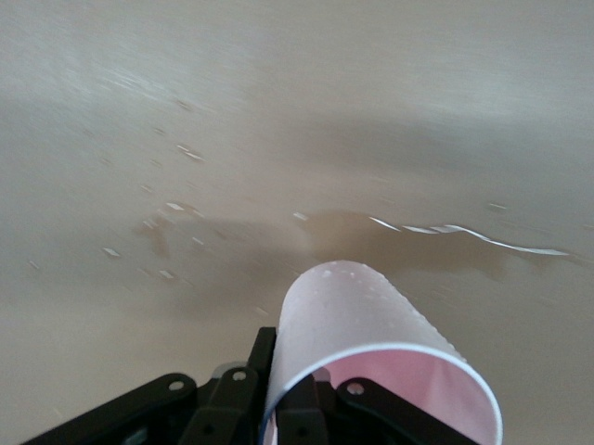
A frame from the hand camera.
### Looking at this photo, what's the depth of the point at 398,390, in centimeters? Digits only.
16.8

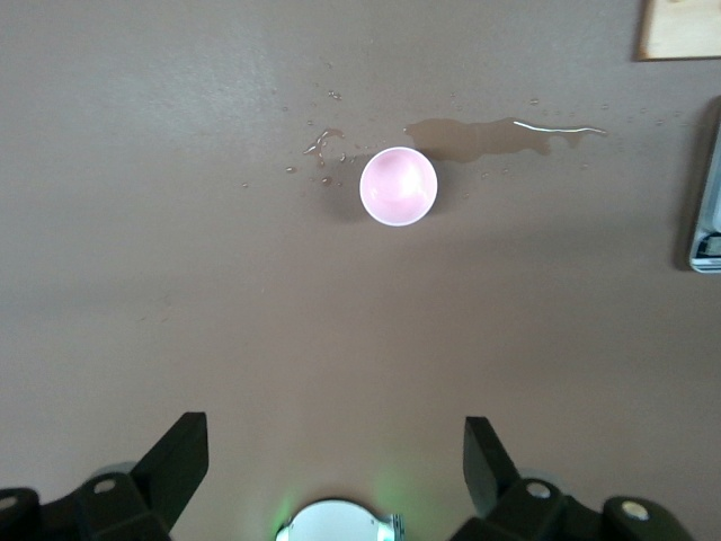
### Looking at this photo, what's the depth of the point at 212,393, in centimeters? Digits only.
61.4

